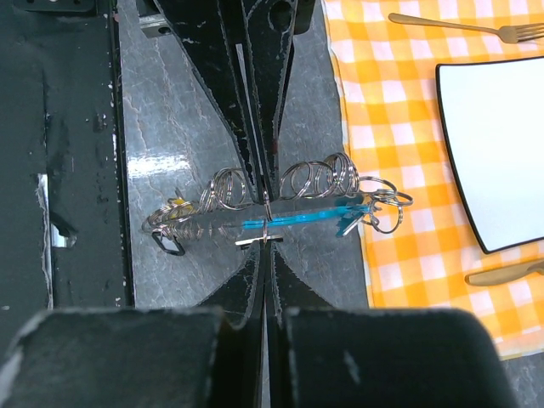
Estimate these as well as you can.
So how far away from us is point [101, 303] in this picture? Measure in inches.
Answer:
About 11.6 inches from the camera.
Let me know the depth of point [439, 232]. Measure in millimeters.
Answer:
About 360 millimeters.
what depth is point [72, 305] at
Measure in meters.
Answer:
Estimated at 0.290 meters.
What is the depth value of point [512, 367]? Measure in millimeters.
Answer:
I'd say 361 millimeters.
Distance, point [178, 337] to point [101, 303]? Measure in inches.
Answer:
Somewhere around 12.1 inches.
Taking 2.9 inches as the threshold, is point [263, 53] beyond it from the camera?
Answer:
yep
